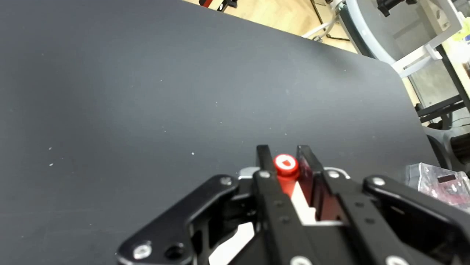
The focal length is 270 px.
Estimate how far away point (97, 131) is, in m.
0.23
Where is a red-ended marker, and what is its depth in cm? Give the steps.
Location: (286, 164)
Edge pixels: (283, 154), (292, 191)
Apparent size = √((292 − 283)² + (191 − 154)²) = 38 px
True size ≈ 2.4 cm
Distance = focal length × true size ÷ apparent size = 270 × 2.4 ÷ 38 = 17.1 cm
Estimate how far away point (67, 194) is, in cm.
20.6
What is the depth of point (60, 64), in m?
0.24
